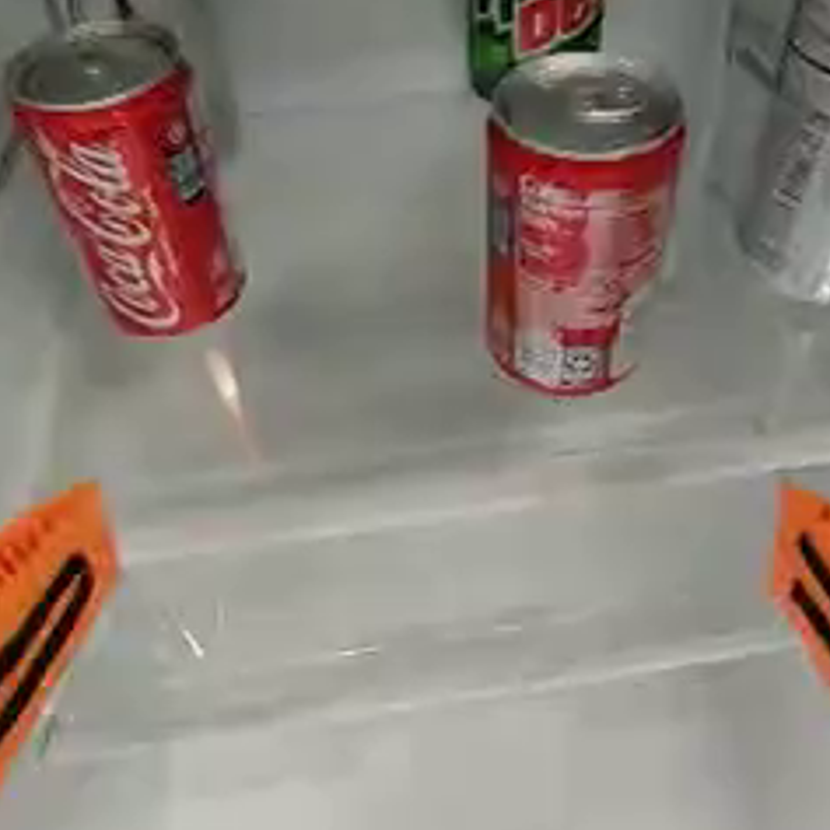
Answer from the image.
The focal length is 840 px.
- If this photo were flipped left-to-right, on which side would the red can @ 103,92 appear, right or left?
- right
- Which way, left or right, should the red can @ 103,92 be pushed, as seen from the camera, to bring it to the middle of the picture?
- right
